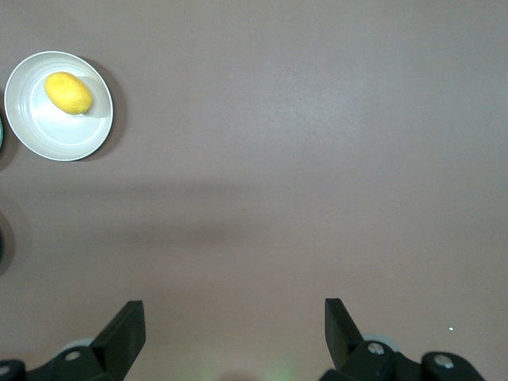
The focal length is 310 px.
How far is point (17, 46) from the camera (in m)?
0.571
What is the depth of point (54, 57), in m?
0.562
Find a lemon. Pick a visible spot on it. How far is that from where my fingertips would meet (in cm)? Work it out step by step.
Where the fingertips would meet: at (235, 303), depth ≈ 16.4 cm
Lemon: at (69, 94), depth ≈ 52.9 cm
Ahead = object depth - fingertip depth = 52.9 - 16.4 = 36.5 cm
Right of the fingertips ≈ -31.3 cm
Down from the fingertips ≈ -22.8 cm
Total distance = √(ahead² + right² + down²) = √(36.5² + (-31.3)² + (-22.8)²) = 53.2 cm
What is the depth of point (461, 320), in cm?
67.2
